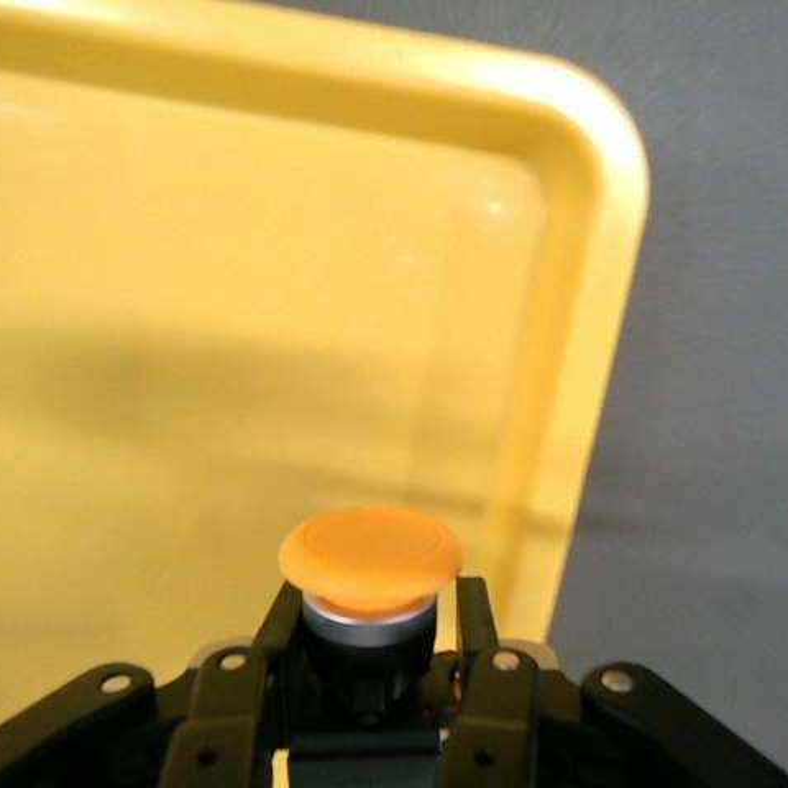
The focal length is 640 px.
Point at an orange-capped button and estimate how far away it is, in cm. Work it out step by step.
Pixel: (370, 562)
Edges: (279, 563), (460, 563)
Apparent size = 460 - 279 = 181 px
Physical size ≈ 3.8 cm
Distance = focal length × physical size / apparent size = 640 × 3.8 / 181 = 13.4 cm
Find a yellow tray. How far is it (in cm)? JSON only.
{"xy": [238, 271], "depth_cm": 21.4}
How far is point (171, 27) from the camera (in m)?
0.177
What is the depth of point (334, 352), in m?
0.220
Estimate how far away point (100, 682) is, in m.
0.108
